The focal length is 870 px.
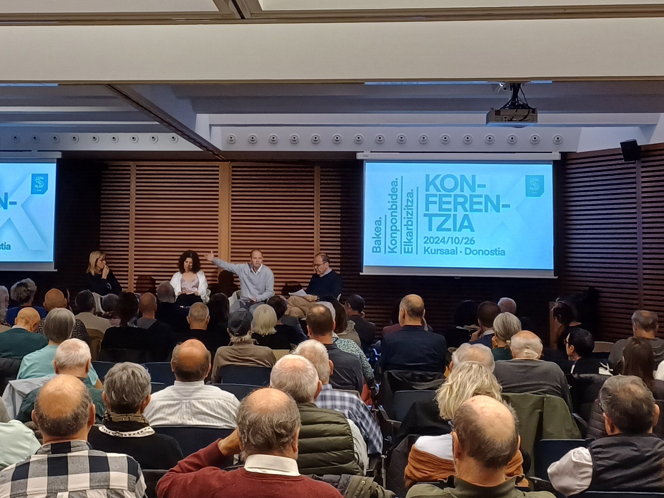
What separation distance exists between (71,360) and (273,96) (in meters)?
4.05

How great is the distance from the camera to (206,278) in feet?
37.3

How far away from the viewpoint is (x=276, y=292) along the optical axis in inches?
444

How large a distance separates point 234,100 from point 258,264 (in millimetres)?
2777

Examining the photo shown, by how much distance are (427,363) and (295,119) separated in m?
4.94

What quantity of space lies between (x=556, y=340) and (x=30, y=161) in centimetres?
653

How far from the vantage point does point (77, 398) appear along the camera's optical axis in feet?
8.82

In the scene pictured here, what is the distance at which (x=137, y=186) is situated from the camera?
11449mm

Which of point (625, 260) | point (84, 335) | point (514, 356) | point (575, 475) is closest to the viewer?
point (575, 475)

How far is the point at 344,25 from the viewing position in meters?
4.55

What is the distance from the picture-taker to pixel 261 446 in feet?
8.69

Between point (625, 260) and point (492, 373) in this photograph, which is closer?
point (492, 373)

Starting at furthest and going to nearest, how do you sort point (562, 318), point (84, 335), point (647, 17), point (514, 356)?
point (562, 318)
point (84, 335)
point (514, 356)
point (647, 17)

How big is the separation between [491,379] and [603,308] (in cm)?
717

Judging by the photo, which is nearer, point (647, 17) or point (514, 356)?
point (647, 17)

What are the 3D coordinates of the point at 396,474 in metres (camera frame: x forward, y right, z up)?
(4.05, 0.28, -1.01)

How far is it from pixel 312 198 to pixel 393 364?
19.1 ft

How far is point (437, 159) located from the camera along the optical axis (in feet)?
34.1

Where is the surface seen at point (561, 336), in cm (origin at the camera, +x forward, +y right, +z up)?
(849, 212, -81)

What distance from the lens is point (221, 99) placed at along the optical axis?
323 inches

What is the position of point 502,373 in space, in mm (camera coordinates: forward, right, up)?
(4756, 884, -648)

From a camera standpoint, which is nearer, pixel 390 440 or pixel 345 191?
pixel 390 440

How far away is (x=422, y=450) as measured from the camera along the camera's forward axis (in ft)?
11.2
